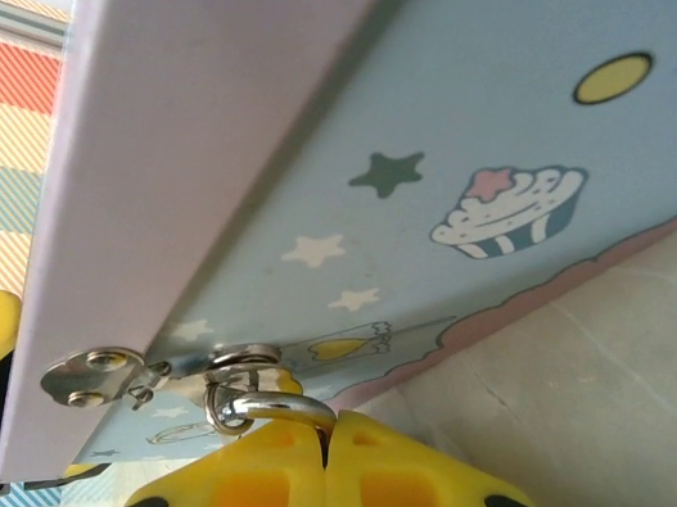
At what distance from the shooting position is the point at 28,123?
2.232ft

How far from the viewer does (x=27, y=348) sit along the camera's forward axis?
2.76 inches

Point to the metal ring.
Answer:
(287, 402)

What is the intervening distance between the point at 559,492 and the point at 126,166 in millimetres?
78

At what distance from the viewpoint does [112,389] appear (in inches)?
3.23

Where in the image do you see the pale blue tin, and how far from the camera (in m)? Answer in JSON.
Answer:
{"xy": [477, 109], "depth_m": 0.047}

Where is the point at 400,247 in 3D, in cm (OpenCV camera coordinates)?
(0.8, -0.1, 6.4)

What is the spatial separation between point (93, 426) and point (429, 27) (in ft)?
0.335

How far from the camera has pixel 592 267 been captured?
0.253ft

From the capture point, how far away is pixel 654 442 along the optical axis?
0.069m

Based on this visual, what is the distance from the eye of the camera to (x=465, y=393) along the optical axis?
0.098 meters

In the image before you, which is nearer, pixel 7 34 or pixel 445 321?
pixel 445 321

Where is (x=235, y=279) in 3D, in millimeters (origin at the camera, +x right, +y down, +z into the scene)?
(-13, 3, 65)

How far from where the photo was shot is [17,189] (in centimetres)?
66.2

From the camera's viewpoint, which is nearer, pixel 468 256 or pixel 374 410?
pixel 468 256

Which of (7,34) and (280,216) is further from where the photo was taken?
(7,34)

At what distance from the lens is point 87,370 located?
0.076 meters

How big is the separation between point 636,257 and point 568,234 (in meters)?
0.016

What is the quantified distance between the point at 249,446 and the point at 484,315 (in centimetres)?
4.4
